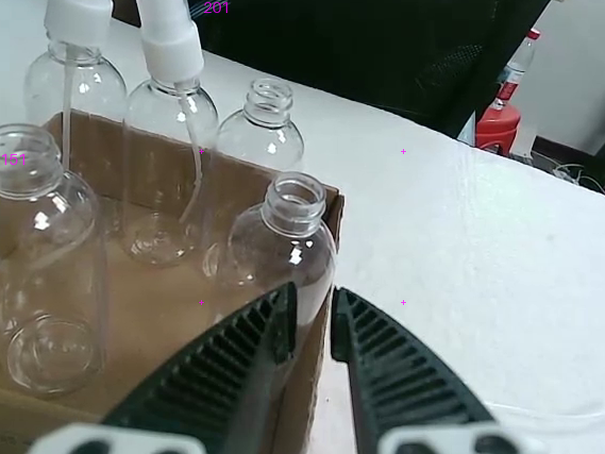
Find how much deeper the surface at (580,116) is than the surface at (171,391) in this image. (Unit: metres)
2.017 metres

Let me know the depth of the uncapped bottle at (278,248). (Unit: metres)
0.153 metres

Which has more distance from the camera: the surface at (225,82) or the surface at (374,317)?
The surface at (225,82)

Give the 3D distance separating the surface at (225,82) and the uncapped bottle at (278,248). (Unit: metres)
0.304 metres

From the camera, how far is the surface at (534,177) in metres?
0.433 metres

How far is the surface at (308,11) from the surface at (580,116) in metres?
2.016 metres

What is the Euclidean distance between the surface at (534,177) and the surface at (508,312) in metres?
0.189 metres

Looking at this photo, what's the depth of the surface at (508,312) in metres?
0.296 metres

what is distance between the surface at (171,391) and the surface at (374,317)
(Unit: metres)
0.050 metres

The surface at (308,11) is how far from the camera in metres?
0.545 metres

